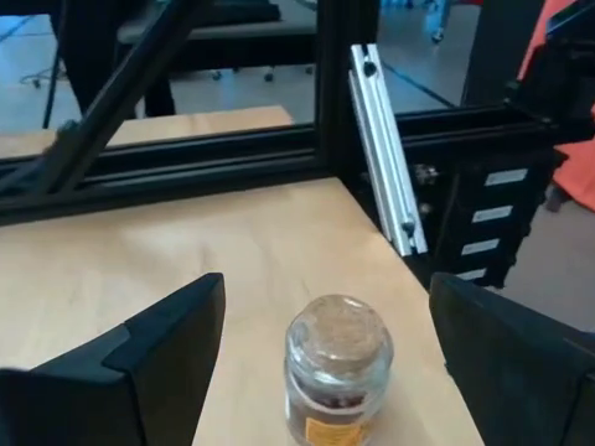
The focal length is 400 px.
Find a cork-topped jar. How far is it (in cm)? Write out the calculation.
Location: (337, 371)
Edge pixels: (285, 370), (389, 370)
Apparent size = 389 - 285 = 104 px
Real size ~ 3.6 cm
Depth = focal length * real size / apparent size = 400 * 3.6 / 104 = 13.8 cm
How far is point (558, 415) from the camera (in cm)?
6.2
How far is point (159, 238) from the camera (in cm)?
27.6
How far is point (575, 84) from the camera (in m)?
0.369
